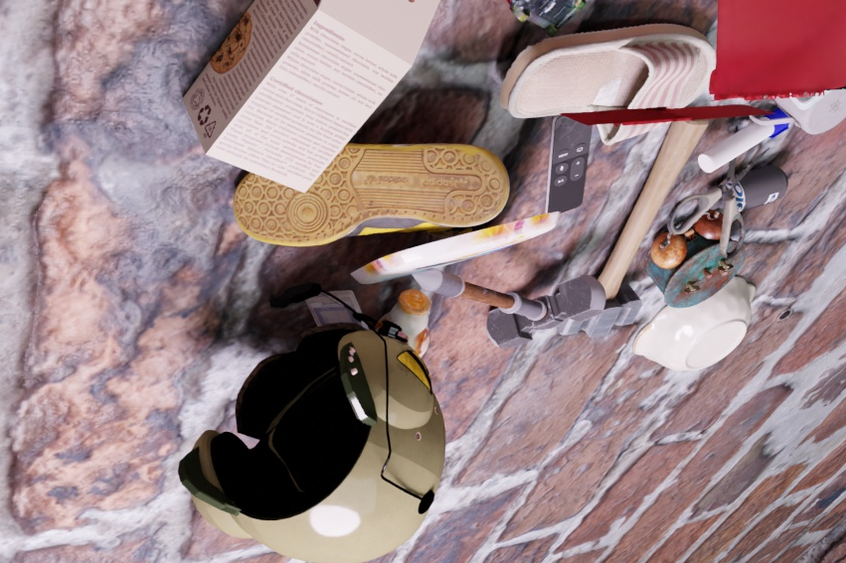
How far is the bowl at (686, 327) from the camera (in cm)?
136.6
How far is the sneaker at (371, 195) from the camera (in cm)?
81.9
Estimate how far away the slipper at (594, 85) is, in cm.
86.8
